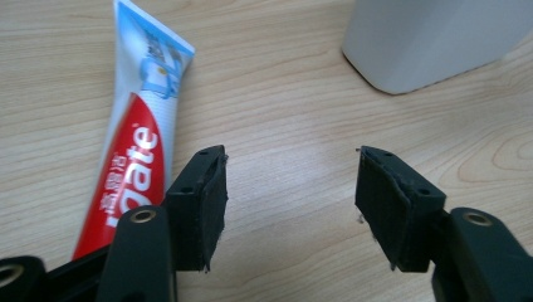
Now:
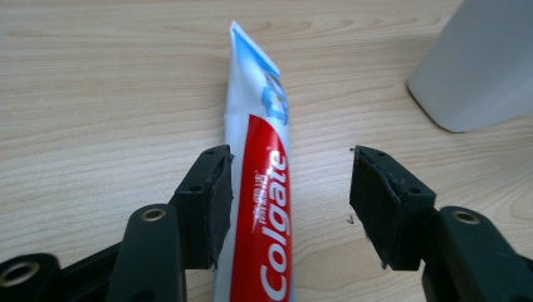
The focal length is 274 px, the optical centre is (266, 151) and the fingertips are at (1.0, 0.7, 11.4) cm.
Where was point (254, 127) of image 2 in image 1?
[129, 106]
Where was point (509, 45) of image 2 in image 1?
out of view
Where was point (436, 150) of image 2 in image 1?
[373, 115]
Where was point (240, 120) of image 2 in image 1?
[123, 102]
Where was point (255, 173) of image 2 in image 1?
[115, 155]
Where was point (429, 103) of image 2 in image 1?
[364, 67]
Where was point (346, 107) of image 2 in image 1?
[269, 79]
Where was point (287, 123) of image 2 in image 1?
[169, 98]
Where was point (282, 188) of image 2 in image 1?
[145, 169]
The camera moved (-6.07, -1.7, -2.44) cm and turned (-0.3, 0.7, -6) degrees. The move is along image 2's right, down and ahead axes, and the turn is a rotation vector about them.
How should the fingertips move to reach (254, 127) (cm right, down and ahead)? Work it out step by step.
Same point in image 1: (129, 106)
Lens distortion: small
Corrected for the turn = (129, 106) rotated by (0.3, -0.7, 6) degrees = (130, 90)
Disparity in x = 130 - 254 = -124 px
Pixels from centre = 130 - 266 = -136 px
Depth = (focal length * move right - pixels from centre * move ahead) / disparity = (274 * (-6.07) - (-136) * (-2.44)) / (-124) = (-1663.18 - 331.84) / (-124) = -1995.02 / (-124) = 16.1 cm
Right of the camera = (x - centre x) * depth / focal length = (254 - 266) * 16.1 / 274 = -0.7 cm
Down from the camera = (y - centre y) * depth / focal length = (127 - 151) * 16.1 / 274 = -1.4 cm
Offset = (right, down, depth) - fingertips = (-0.7, -1.4, 16.1) - (1.0, 0.7, 11.4) = (-1.7, -2.1, 4.7) cm
Between the fingers? no
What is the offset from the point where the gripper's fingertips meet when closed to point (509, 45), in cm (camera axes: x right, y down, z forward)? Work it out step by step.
Same point in image 1: out of view, so can't triangulate
Estimated depth: about 16.7 cm
Right of the camera: about 15.0 cm
Down from the camera: about -6.5 cm
Offset = (right, down, depth) - fingertips = (15.0, -6.5, 16.7) - (1.0, 0.7, 11.4) = (14.0, -7.2, 5.3) cm
Between the fingers? no
